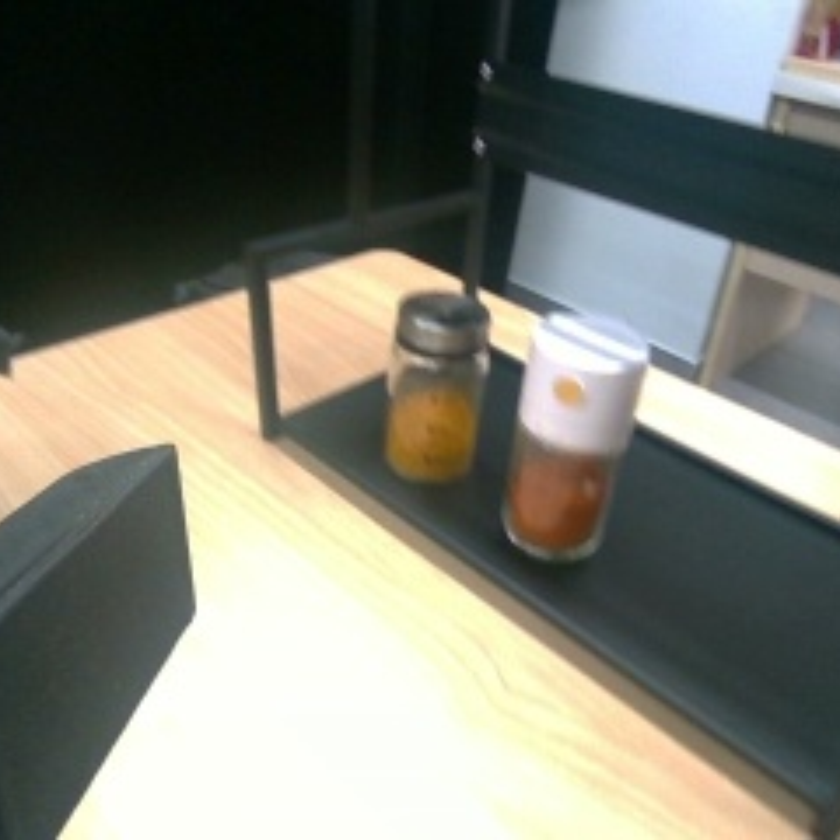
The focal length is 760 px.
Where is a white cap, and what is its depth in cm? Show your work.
Pixel: (572, 435)
Opposite edges: (572, 450), (594, 319)
Apparent size = sqrt((594 - 572)**2 + (450 - 319)**2) = 133 px
Real size ~ 6.5 cm
Depth = focal length * real size / apparent size = 760 * 6.5 / 133 = 37.1 cm
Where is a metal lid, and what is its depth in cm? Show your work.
Pixel: (442, 327)
Opposite edges: (397, 323), (488, 323)
Apparent size = 488 - 397 = 91 px
Real size ~ 5.0 cm
Depth = focal length * real size / apparent size = 760 * 5.0 / 91 = 41.8 cm
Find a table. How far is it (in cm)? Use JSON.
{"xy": [29, 442], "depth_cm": 51.2}
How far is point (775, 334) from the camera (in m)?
2.188
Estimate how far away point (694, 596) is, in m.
0.401
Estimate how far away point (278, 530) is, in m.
0.459
